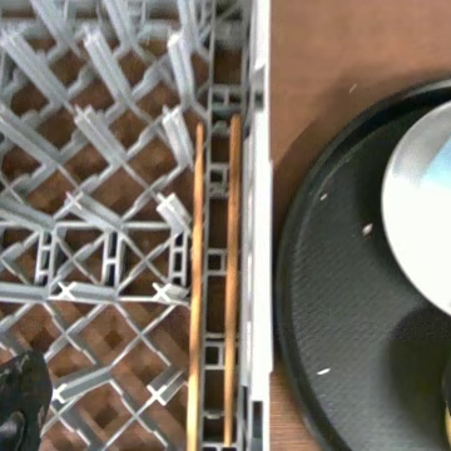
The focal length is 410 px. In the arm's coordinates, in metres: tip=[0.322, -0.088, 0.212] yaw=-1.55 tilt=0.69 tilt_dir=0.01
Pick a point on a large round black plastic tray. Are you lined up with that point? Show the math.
Large round black plastic tray: pixel (367, 338)
Where the gripper would land, going straight down: (244, 345)
Gap right in the image ≈ 0.093 m
Gap up in the image ≈ 0.001 m
Image right, in the arm's axes = (cos(yaw), sin(yaw)) = (cos(-1.55), sin(-1.55)) = (0.021, -1.000)
Image up, in the arm's axes = (-sin(yaw), cos(yaw)) = (1.000, 0.021)
Move = gap right × image right + gap up × image up = 0.093 × (0.021, -1.000) + 0.001 × (1.000, 0.021) = (0.003, -0.093) m
Goal = tip + move = (0.322, -0.088) + (0.003, -0.093) = (0.325, -0.181) m
Distance to move = √(0.003² + (-0.093)²) = 0.093 m
Lined up (within 0.02 m)? 0.093 ≥ 0.02, so no
